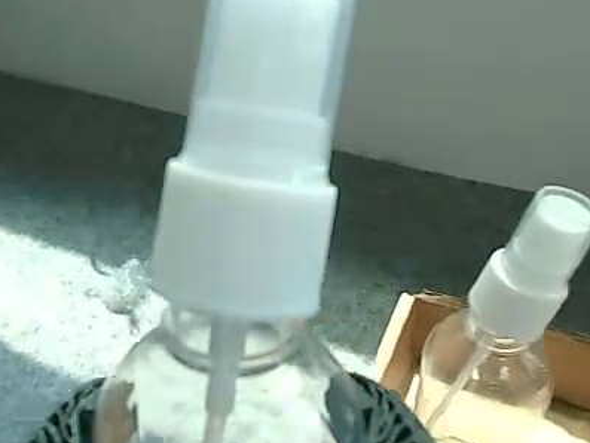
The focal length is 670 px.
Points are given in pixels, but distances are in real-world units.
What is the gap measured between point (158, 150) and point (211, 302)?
38.1cm

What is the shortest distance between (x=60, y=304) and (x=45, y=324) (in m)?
0.015

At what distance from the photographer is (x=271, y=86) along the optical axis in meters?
0.086

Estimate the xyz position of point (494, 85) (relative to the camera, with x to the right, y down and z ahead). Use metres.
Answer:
(0.107, -0.073, 0.377)

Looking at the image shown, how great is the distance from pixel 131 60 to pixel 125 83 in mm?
23

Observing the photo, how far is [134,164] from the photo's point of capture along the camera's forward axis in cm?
44.5

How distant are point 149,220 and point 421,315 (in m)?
0.181

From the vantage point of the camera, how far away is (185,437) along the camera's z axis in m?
0.094

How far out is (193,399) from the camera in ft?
0.308

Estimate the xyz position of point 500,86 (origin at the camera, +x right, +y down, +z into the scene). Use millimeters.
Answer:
(110, -72, 376)

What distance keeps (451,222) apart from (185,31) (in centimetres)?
20.9

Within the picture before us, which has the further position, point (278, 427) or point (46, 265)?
point (46, 265)

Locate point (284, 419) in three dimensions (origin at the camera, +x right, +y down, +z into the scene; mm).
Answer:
(-1, 29, 95)

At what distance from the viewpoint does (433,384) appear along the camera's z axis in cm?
22.8

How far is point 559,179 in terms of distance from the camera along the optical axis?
0.396 m

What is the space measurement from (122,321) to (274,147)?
10.96 inches

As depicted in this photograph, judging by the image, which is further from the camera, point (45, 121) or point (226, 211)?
point (45, 121)

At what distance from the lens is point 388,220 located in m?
0.395

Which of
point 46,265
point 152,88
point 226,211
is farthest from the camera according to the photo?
point 152,88

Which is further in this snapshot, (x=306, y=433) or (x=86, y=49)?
(x=86, y=49)

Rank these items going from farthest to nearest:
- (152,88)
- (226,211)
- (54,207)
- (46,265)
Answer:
(152,88)
(54,207)
(46,265)
(226,211)

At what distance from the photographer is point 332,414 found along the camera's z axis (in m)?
0.100

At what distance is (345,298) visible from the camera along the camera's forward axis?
35.1cm
